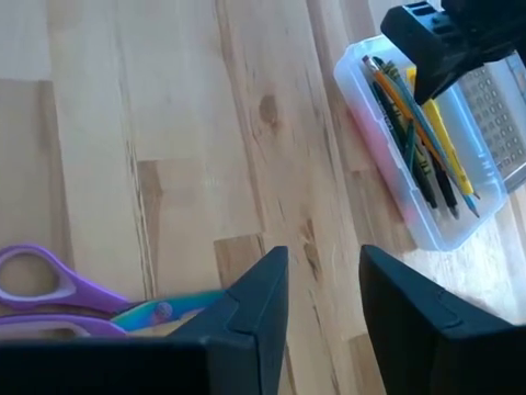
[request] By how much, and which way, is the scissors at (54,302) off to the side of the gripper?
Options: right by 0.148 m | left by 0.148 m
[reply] left by 0.148 m
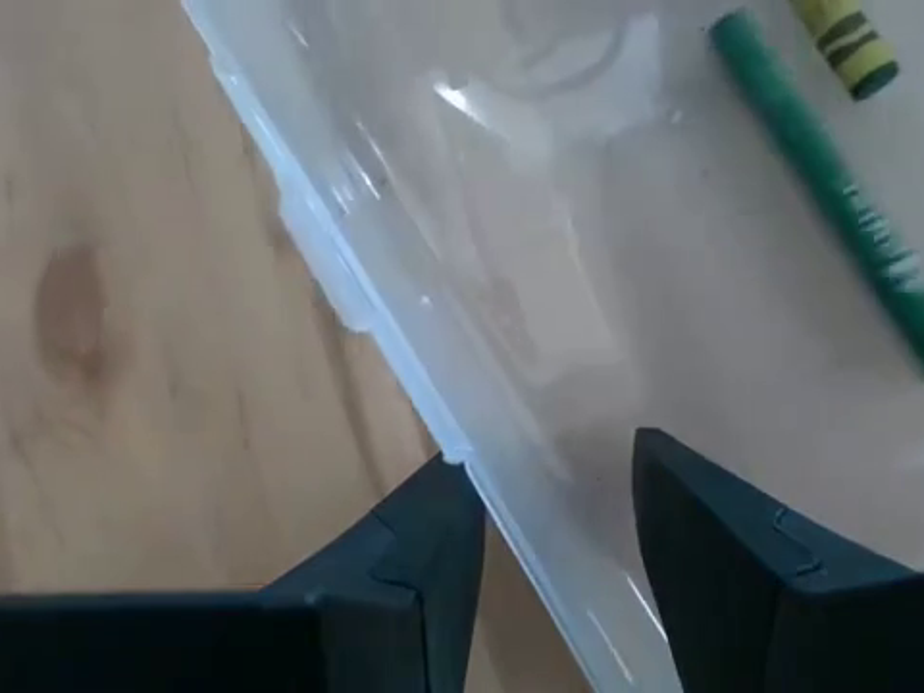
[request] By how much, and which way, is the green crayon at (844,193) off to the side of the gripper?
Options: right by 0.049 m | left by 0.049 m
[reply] right by 0.049 m
